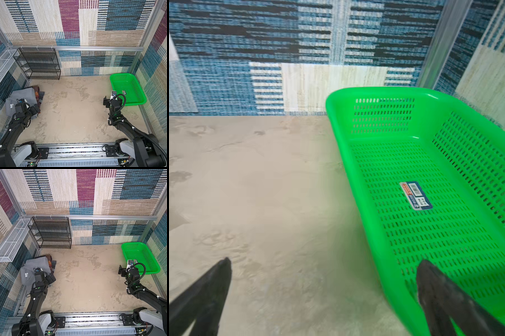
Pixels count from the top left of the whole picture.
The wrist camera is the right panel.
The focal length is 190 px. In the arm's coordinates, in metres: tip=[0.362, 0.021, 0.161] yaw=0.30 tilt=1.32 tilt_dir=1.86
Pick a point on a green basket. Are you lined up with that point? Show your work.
Green basket: pixel (349, 151)
Where the gripper would land if lowered vertically: (315, 335)
Gap right in the image: about 0.035 m
Gap up in the image: about 0.149 m
Image right, in the arm's axes = (cos(yaw), sin(yaw)) = (cos(0.30), sin(0.30)) = (0.955, 0.296)
Image up, in the arm's axes = (-sin(yaw), cos(yaw)) = (-0.296, 0.955)
Move = gap right * image right + gap up * image up = 0.035 * (0.955, 0.296) + 0.149 * (-0.296, 0.955) = (-0.011, 0.153) m
New position = tip + move = (0.362, 0.021) + (-0.011, 0.153) = (0.351, 0.174) m
Distance to move = sqrt((-0.011)^2 + 0.153^2) = 0.153 m
Lined up (within 0.02 m)? 0.153 >= 0.02, so no
